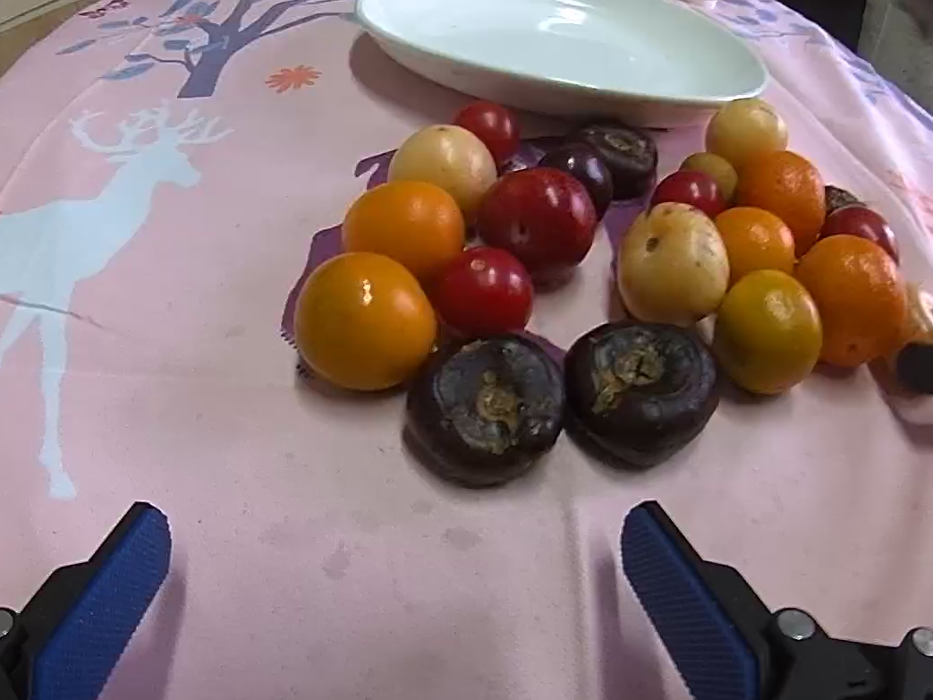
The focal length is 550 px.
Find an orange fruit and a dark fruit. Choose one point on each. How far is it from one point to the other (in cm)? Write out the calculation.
Orange fruit: at (365, 325), depth ≈ 13.9 cm
Dark fruit: at (484, 405), depth ≈ 13.4 cm
Difference in the image plane ≈ 3.6 cm
Depth difference = 13.9 − 13.4 = 0.5 cm
Straight-line distance = √(difference in the image plane² + depth difference²) = √(3.6² + 0.5²) = 3.6 cm
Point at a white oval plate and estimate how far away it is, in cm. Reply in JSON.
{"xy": [524, 38], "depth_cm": 31.6}
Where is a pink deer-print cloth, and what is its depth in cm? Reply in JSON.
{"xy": [394, 696], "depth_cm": 10.7}
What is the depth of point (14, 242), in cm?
20.6
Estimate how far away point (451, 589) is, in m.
0.12
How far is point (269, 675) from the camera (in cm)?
11.0
